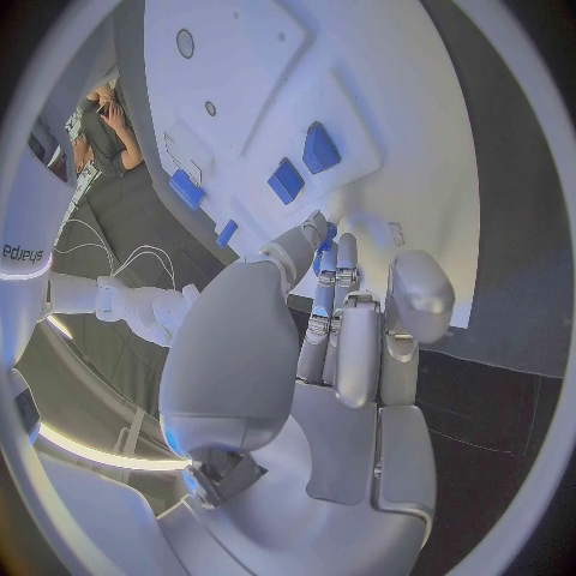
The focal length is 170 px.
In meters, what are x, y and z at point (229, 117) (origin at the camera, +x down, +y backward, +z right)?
(-0.107, -0.095, -0.048)

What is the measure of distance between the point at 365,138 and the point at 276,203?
0.340ft

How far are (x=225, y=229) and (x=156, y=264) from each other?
1.144 m

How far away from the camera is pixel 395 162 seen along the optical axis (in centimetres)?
6.9

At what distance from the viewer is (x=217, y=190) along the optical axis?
0.206m

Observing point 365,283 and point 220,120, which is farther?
point 365,283

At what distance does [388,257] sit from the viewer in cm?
12.8

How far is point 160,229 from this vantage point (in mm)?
969

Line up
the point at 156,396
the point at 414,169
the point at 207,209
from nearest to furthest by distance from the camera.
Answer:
the point at 414,169 → the point at 207,209 → the point at 156,396

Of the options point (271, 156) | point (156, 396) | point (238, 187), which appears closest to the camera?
point (271, 156)

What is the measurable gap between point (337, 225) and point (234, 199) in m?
0.141

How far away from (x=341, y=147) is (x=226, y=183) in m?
0.157

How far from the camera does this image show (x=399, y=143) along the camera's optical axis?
0.060 meters

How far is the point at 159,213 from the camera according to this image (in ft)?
3.145

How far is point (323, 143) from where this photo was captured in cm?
7.6

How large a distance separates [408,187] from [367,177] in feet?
0.086

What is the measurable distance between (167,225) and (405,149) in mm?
1419

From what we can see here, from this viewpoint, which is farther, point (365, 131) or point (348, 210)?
point (348, 210)

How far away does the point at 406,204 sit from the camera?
0.084m

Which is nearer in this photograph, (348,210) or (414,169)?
(414,169)

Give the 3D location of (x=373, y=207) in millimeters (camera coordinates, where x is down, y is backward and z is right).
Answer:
(-46, -101, 58)

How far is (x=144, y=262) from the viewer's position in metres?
0.890

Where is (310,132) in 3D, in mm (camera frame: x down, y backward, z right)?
(-72, -77, 11)
